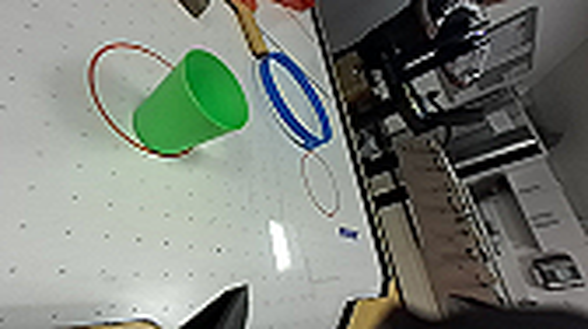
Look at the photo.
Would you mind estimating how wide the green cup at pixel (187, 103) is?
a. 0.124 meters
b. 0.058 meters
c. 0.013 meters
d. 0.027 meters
b. 0.058 meters
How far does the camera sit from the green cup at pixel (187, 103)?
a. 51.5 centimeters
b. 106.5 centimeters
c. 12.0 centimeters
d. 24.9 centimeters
d. 24.9 centimeters
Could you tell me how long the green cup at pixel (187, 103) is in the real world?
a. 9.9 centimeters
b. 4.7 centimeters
a. 9.9 centimeters
